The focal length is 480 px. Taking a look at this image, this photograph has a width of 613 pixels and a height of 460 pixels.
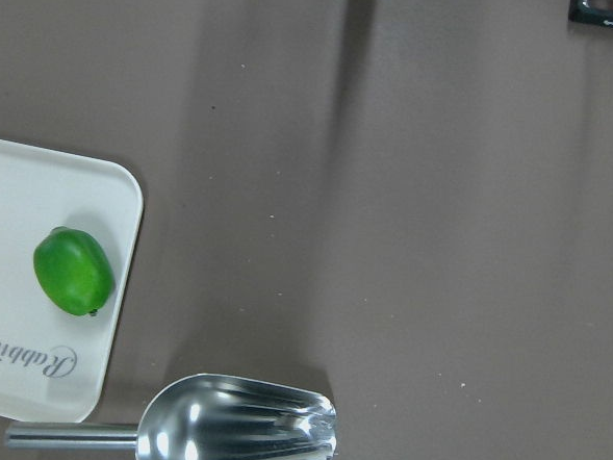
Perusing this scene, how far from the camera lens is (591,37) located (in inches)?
15.44

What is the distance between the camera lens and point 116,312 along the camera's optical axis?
1.280ft

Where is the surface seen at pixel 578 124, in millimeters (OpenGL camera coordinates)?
(220, 86, -388)

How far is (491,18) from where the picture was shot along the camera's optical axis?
39.8 cm

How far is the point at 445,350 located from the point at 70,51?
0.41 m

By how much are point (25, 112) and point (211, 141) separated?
167 millimetres

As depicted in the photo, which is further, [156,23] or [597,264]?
[156,23]

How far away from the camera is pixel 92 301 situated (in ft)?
1.21

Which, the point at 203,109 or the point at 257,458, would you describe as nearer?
the point at 257,458

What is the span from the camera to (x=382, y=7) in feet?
1.33

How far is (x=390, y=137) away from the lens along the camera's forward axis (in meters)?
0.40

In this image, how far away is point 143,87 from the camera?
41.3 cm

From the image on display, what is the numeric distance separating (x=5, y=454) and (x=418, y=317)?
14.12 inches

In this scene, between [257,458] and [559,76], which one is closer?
[257,458]

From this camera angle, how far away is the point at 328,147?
39.9 centimetres

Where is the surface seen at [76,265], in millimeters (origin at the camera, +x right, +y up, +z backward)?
(-172, -27, -361)

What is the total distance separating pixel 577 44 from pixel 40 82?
0.46m

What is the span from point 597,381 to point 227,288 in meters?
0.30

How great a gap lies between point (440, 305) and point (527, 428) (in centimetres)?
11.5

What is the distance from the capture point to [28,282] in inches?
15.99

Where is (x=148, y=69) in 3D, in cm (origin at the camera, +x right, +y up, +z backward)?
(-13.6, 13.8, -41.4)
